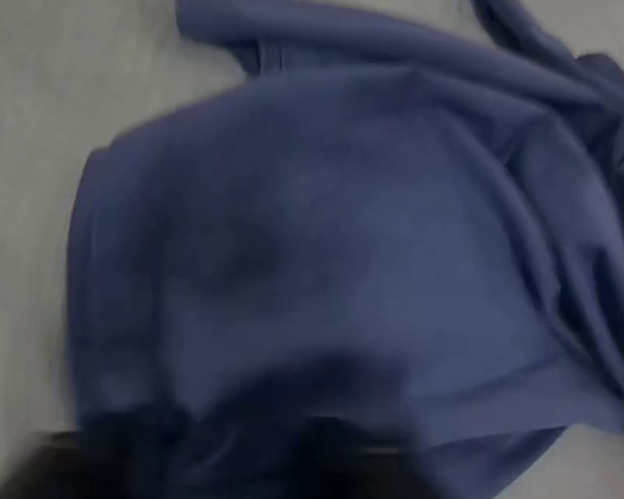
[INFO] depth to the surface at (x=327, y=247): 14.6 cm
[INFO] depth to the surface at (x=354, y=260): 14.8 cm
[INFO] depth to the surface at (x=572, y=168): 18.5 cm
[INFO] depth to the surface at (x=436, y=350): 15.4 cm
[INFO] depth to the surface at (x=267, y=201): 14.6 cm
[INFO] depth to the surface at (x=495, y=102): 18.9 cm
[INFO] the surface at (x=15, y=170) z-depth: 11.7 cm
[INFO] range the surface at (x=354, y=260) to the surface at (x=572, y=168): 12.2 cm
